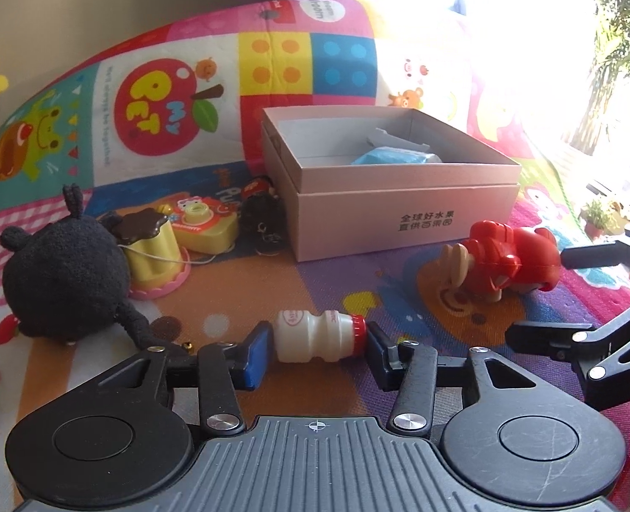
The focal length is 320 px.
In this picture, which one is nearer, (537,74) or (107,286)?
(107,286)

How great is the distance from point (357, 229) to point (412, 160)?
0.095 metres

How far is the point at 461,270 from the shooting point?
0.176 metres

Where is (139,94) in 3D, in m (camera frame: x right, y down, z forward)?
(-0.220, -0.202, 0.316)

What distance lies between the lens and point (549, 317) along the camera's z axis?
0.178 meters

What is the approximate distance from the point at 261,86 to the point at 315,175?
258 millimetres

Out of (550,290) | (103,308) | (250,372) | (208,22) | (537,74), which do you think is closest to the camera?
(250,372)

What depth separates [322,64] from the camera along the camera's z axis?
1.236 feet

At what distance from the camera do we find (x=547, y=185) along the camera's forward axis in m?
0.499

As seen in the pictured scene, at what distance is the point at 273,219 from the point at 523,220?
0.252 metres

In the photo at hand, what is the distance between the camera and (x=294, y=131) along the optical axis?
0.344 m

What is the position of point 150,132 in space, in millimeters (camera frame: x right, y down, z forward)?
(-205, -154, 334)

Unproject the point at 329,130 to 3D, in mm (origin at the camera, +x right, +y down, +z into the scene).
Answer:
(17, -147, 354)

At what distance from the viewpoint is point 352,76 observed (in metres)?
0.395

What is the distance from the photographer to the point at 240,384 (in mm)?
91

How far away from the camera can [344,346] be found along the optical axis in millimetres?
135

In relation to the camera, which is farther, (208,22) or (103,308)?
(208,22)

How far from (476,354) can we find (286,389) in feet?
0.303

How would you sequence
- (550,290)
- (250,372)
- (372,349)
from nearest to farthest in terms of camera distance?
(250,372) → (372,349) → (550,290)

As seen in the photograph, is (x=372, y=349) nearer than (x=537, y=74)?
Yes

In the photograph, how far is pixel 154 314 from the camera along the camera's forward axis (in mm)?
177

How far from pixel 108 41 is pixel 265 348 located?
126.8 cm

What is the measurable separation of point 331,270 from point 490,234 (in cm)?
10.8
